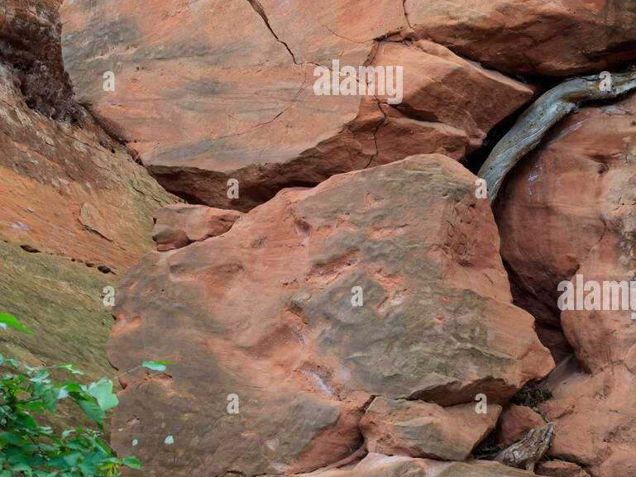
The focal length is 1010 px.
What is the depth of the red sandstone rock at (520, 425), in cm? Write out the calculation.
Endpoints: (497, 446), (543, 418)
Physical size ≈ 32.9 cm
Apparent size = √((543 − 497)² + (446 − 418)²) = 54 px
Distance = focal length × physical size ÷ apparent size = 1010 × 32.9 ÷ 54 = 615.4 cm
